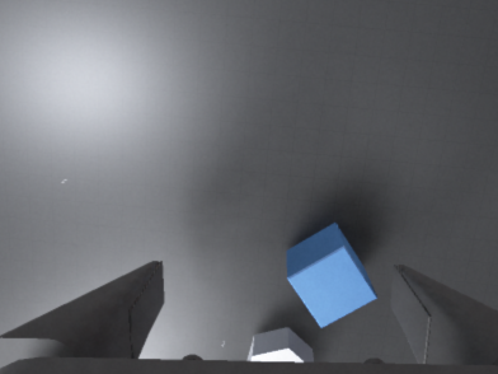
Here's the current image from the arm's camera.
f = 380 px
What lateral and vertical jog brings the TCP onto the line toward the cube near 328,275? A rough figure will do.
Answer: Right 2 cm, up 1 cm
In this picture, point 480,265 is left of the gripper or right?
Answer: Right
